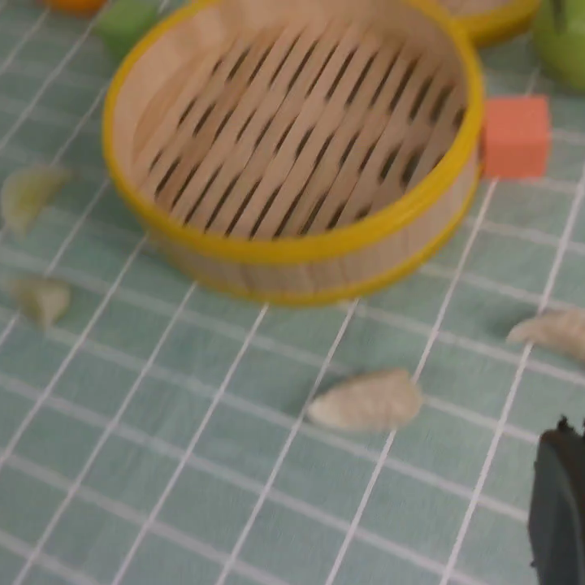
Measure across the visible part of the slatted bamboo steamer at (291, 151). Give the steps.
True size ≈ 21.4 cm
Endpoints: (105, 151), (478, 151)
Apparent size = 478 - 105 = 373 px
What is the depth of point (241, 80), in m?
0.494
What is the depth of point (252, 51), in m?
0.500
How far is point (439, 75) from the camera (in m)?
0.453
